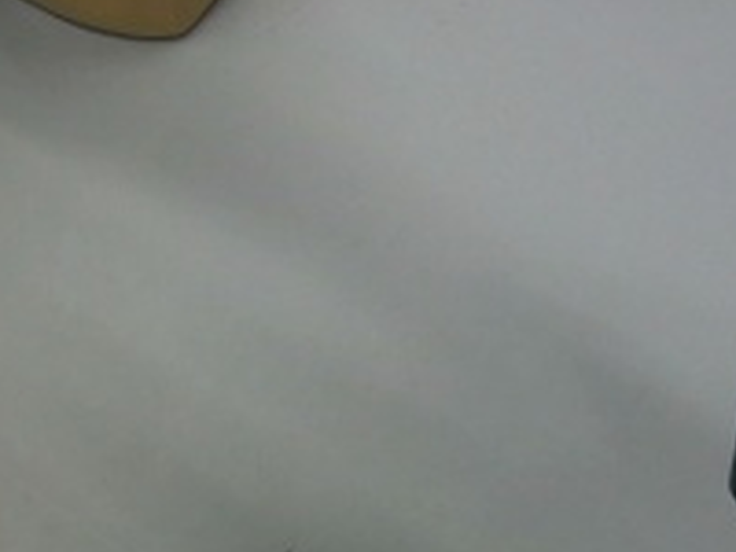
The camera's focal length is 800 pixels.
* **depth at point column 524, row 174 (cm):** 17.7
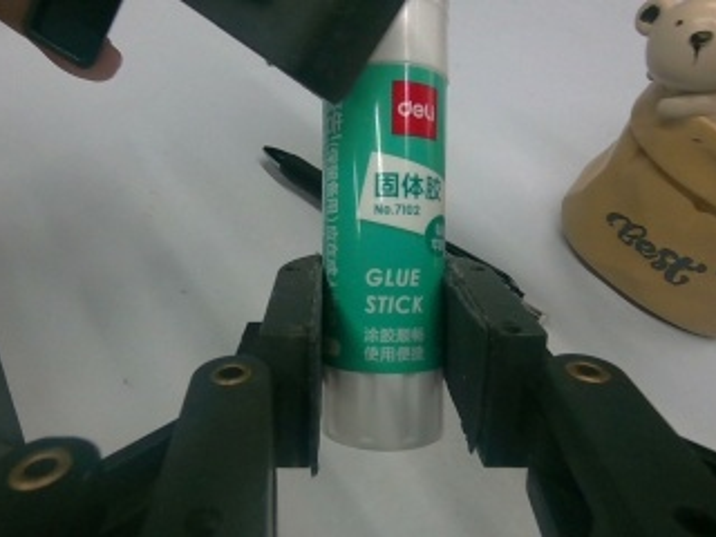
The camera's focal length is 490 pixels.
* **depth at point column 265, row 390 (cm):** 6.1
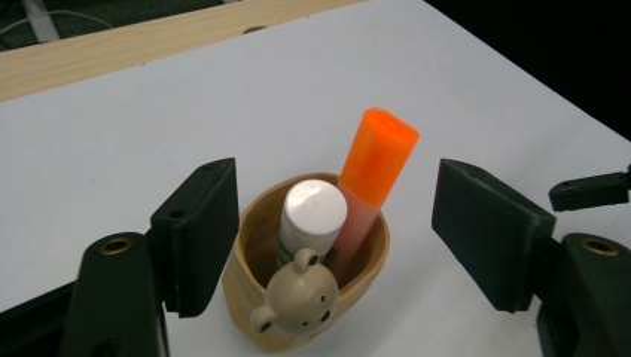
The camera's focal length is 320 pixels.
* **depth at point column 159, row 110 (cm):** 28.1
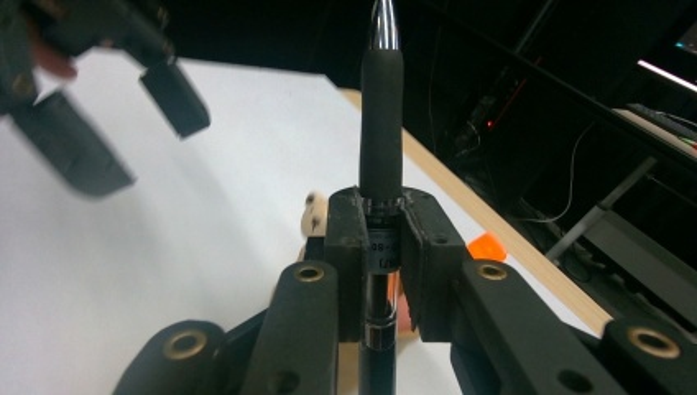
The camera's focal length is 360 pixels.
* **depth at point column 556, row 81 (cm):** 94.4
